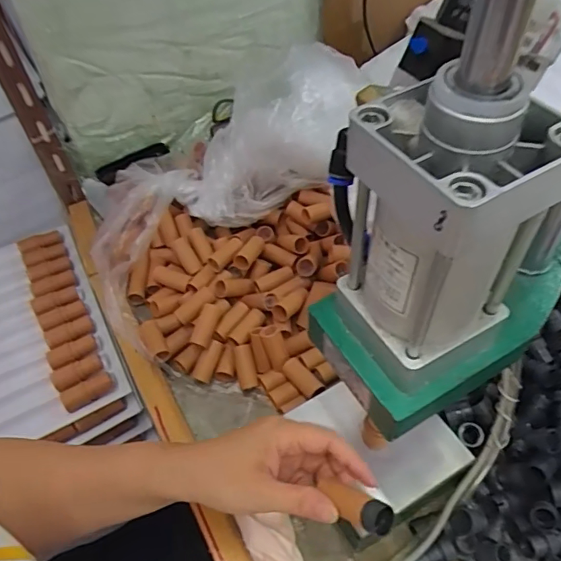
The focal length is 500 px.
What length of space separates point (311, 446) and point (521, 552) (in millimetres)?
211

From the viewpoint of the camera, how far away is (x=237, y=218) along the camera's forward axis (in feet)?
1.996

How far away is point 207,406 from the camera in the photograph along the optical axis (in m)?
0.521

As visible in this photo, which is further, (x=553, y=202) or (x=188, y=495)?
(x=188, y=495)

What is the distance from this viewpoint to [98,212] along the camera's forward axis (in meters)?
0.699

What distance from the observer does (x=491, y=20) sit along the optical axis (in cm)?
17.0

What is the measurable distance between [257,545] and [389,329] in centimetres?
24.6

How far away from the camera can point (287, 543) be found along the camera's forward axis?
42.4cm

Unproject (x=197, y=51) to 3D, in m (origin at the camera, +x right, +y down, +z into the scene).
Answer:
(-0.116, -0.320, 0.705)

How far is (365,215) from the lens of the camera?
25.4 centimetres

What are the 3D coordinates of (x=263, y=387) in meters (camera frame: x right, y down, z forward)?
(-0.018, 0.113, 0.533)

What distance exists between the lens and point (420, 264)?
0.229 m

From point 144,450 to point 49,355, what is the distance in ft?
0.891

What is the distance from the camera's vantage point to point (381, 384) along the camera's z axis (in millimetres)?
291

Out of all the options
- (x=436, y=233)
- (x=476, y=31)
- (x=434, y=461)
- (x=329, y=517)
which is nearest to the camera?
(x=476, y=31)

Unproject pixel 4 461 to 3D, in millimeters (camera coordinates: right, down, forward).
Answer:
(-221, 144, 403)

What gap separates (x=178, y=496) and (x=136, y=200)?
35.2 cm

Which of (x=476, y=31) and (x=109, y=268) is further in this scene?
(x=109, y=268)

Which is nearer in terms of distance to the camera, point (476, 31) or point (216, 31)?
point (476, 31)

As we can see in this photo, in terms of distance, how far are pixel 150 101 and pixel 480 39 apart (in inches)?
24.12

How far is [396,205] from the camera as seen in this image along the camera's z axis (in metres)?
0.221

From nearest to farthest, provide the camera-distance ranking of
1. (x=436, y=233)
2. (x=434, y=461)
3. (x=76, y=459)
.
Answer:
(x=436, y=233) < (x=76, y=459) < (x=434, y=461)

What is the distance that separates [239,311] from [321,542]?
0.244 metres
